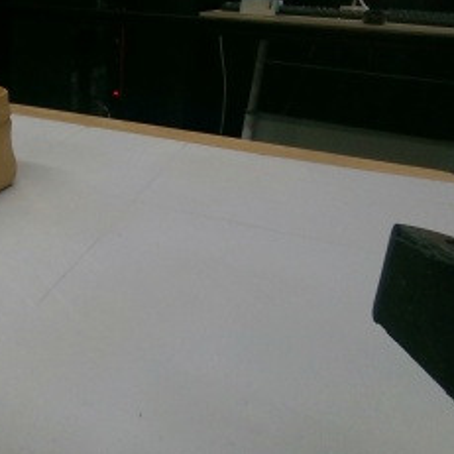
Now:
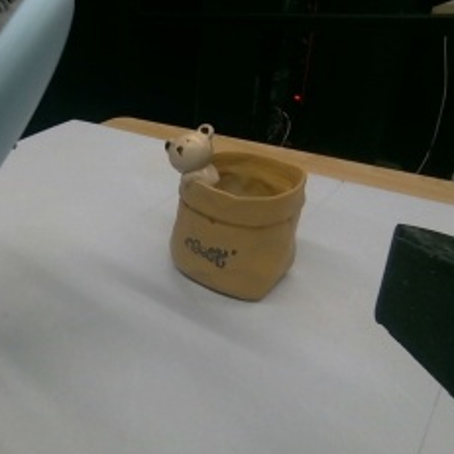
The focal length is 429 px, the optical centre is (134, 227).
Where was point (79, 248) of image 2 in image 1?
out of view
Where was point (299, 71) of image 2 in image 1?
[115, 68]
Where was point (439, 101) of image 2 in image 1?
[223, 94]
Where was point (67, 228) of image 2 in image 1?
out of view
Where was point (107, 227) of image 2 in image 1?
out of view
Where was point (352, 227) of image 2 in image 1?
[81, 154]
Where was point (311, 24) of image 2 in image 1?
[104, 18]
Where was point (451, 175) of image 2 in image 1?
hidden
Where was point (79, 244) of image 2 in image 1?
out of view
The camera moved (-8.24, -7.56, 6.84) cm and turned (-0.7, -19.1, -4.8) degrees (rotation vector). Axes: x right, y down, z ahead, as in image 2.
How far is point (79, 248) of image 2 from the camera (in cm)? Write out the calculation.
Match in image 1: out of view, so can't triangulate
Estimated depth ≈ 34.6 cm
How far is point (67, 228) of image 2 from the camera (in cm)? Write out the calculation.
Match in image 1: out of view, so can't triangulate
Estimated depth ≈ 37.6 cm
